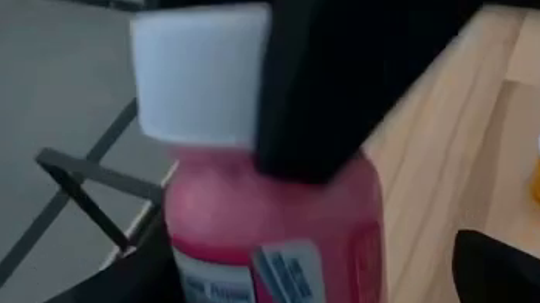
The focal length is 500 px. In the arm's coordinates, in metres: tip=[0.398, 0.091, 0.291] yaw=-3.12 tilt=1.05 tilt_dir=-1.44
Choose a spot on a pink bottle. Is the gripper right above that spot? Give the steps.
Pink bottle: pixel (277, 280)
Spot straight below the gripper: (334, 257)
Gap right in the image ≈ -0.006 m
Gap up in the image ≈ -0.019 m
Image right, in the arm's axes = (cos(yaw), sin(yaw)) = (cos(-3.12), sin(-3.12)) = (-1.000, -0.022)
Image up, in the arm's axes = (-sin(yaw), cos(yaw)) = (0.022, -1.000)
Move = gap right × image right + gap up × image up = -0.006 × (-1.000, -0.022) + (-0.019) × (0.022, -1.000) = (0.006, 0.019) m
New position = tip + move = (0.398, 0.091) + (0.006, 0.019) = (0.404, 0.110) m
Length of the move = √(0.006² + 0.019²) = 0.01992 m
Lined up (within 0.02 m)? 0.01992 < 0.02, so yes
